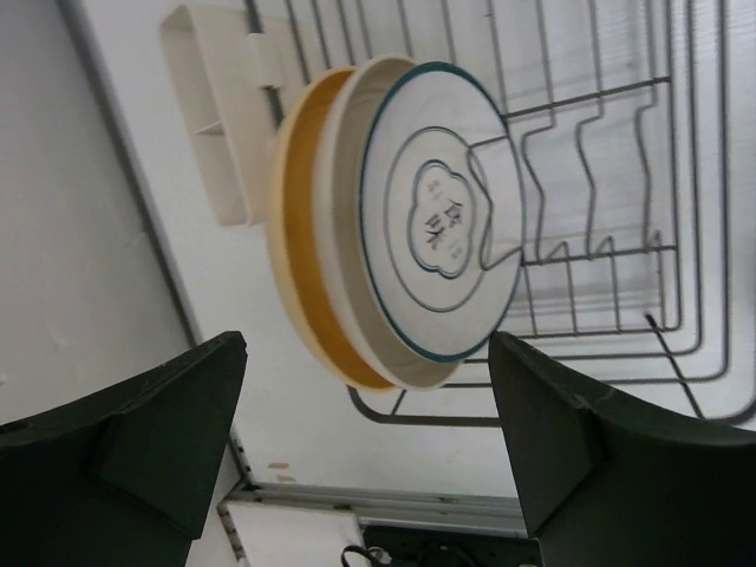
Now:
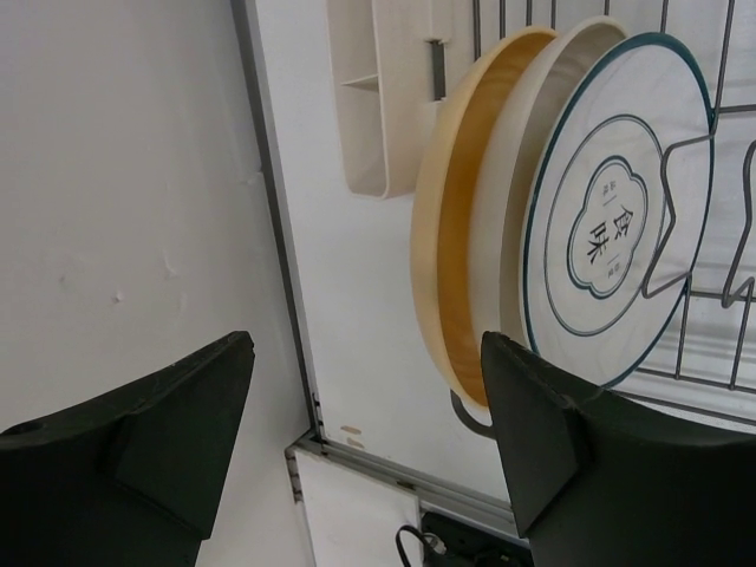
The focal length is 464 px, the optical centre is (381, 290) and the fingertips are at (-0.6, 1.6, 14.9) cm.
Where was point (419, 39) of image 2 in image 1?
[254, 87]
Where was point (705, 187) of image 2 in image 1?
[516, 177]
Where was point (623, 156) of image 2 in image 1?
[439, 159]
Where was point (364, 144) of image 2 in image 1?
[225, 183]
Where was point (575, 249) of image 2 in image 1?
[416, 239]
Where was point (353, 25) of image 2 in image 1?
[196, 82]
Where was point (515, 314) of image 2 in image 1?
[370, 297]
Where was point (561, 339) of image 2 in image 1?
[423, 317]
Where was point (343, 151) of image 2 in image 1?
[207, 192]
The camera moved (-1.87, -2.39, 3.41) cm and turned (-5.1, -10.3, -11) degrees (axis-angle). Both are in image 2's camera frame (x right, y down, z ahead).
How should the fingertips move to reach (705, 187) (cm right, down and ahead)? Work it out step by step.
Match in image 1: (516, 177)
Lens distortion: small
With the camera's turn undone = (516, 177) rotated by (5.1, 10.3, 11) degrees = (643, 161)
Shift in x = 643 - 705 = -62 px
Pixels from centre = 643 - 381 = 262 px
Depth = (focal length * move right - pixels from centre * move ahead) / shift = (464 * (-1.87) - 262 * 3.41) / (-62) = (-867.68 - 893.42) / (-62) = -1761.1 / (-62) = 28.4 cm
Right of the camera ~ 20.2 cm
Down from the camera ~ -6.4 cm
Offset = (right, down, depth) - fingertips = (20.2, -6.4, 28.4) - (-0.6, 1.6, 14.9) = (20.8, -8.0, 13.5) cm
If I closed now, would that point be between the fingertips? no
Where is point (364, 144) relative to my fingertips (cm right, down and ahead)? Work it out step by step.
Match in image 1: (225, 183)
Lens distortion: small
With the camera's turn undone = (225, 183) rotated by (5.1, 10.3, 11) degrees = (337, 124)
Shift in x = 337 - 364 = -27 px
Pixels from centre = 337 - 381 = -44 px
Depth = (focal length * move right - pixels from centre * move ahead) / shift = (464 * (-1.87) - (-44) * 3.41) / (-27) = (-867.68 - (-150.04)) / (-27) = -717.64 / (-27) = 26.6 cm
Right of the camera = (x - centre x) * depth / focal length = (364 - 381) * 26.6 / 464 = -1.0 cm
Down from the camera = (y - centre y) * depth / focal length = (144 - 290) * 26.6 / 464 = -8.4 cm
Offset = (right, down, depth) - fingertips = (-1.0, -8.4, 26.6) - (-0.6, 1.6, 14.9) = (-0.4, -10.0, 11.7) cm
If I closed now, would that point be between the fingertips? no
